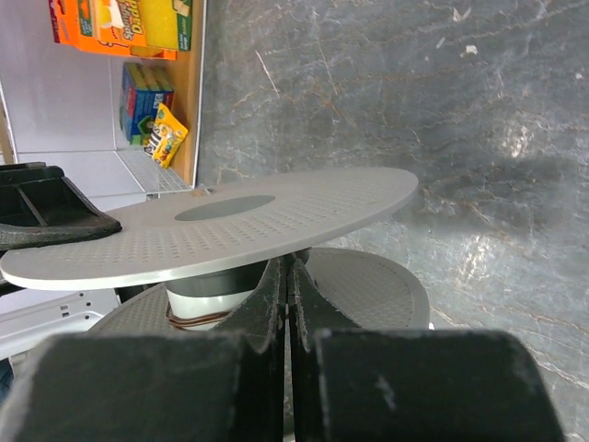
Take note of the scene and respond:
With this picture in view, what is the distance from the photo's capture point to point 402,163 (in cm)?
28.5

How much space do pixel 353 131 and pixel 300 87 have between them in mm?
85

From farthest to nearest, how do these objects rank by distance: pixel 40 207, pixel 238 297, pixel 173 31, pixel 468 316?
pixel 173 31, pixel 468 316, pixel 40 207, pixel 238 297

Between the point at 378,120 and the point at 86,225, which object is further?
the point at 378,120

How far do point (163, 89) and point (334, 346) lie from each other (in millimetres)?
617

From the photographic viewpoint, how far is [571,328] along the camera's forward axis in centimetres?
21.1

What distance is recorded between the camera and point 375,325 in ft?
0.504

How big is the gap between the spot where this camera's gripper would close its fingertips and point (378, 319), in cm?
4.7

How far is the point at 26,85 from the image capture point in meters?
0.607

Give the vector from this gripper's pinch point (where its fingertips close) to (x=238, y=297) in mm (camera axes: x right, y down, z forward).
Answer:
(-22, 16, 13)

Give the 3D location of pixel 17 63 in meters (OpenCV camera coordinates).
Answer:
(-0.454, -0.261, 0.587)

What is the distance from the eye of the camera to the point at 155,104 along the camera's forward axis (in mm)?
581

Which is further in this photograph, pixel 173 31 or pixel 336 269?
pixel 173 31

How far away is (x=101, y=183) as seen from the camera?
0.674 m

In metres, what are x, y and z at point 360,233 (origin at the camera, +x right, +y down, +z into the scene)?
(0.062, 0.011, 0.334)

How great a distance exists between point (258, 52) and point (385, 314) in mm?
353

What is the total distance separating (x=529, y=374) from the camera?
3.2 centimetres

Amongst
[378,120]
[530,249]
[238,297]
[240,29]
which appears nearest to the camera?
[238,297]

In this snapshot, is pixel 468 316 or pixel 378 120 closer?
pixel 468 316

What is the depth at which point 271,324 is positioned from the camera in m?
0.082

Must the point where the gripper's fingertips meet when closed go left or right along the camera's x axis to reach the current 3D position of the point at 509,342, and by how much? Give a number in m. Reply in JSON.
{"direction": "right", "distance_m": 0.023}

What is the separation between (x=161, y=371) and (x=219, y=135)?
510mm

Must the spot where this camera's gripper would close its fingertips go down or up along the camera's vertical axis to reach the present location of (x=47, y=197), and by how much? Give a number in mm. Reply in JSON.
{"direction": "up", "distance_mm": 32}

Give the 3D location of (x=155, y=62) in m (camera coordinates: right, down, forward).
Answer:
(-0.227, -0.262, 0.586)

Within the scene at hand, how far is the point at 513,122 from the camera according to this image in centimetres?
21.8

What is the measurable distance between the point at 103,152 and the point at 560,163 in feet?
2.362

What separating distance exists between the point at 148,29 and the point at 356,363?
0.548 m
